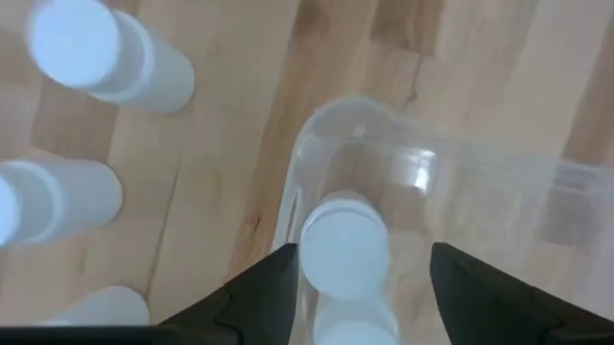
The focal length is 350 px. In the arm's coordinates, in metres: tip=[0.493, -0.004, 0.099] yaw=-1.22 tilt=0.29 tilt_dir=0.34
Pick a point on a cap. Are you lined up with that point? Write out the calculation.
Cap: at (73, 32)
Spot straight below the gripper: (357, 238)
Gap right in the image ~ -0.110 m
Gap up in the image ~ 0.080 m
Image right, in the arm's axes = (cos(yaw), sin(yaw)) = (cos(-1.22), sin(-1.22)) = (0.344, -0.939)
Image up, in the arm's axes = (-sin(yaw), cos(yaw)) = (0.939, 0.344)
Move = gap right * image right + gap up * image up = -0.110 * (0.344, -0.939) + 0.080 * (0.939, 0.344) = (0.037, 0.131) m
Target = tip + move = (0.493, -0.004) + (0.037, 0.131) = (0.530, 0.127) m
Length of the move = sqrt(0.037**2 + 0.131**2) = 0.136 m
Lined up (within 0.02 m)? 0.136 >= 0.02, so no
